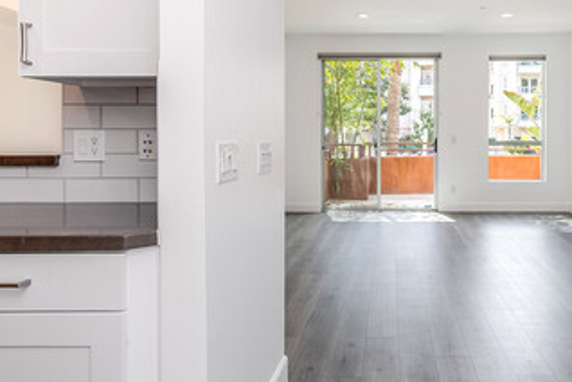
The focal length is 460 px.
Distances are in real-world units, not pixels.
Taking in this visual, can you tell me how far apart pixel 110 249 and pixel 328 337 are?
169 centimetres

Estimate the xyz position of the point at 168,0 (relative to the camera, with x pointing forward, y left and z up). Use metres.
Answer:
(1.31, 0.31, 0.53)

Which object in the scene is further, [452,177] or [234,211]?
[452,177]

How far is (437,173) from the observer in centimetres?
642

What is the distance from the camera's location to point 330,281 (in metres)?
3.71

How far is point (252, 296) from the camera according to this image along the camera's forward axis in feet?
6.05

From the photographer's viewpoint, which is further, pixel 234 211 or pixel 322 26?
pixel 322 26

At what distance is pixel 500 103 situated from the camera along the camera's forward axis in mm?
6184

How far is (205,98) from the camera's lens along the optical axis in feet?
4.35

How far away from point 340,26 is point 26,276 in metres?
5.28

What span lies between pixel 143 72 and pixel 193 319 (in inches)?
30.5

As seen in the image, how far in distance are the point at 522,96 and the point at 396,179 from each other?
229 cm

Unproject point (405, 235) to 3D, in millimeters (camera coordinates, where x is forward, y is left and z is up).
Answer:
(5144, -1396, -489)

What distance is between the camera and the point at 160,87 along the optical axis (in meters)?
1.33

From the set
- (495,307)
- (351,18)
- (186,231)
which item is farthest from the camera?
(351,18)

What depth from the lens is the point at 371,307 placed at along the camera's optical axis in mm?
3123

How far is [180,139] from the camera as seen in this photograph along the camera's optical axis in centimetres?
133

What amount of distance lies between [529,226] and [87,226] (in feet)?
17.2

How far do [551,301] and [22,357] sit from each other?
114 inches

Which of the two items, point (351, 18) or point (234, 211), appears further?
point (351, 18)

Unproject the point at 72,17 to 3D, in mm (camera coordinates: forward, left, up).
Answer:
(1596, 663, 573)

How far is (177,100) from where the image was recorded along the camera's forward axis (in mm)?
1323

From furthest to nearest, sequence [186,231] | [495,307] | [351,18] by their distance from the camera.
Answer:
[351,18] → [495,307] → [186,231]
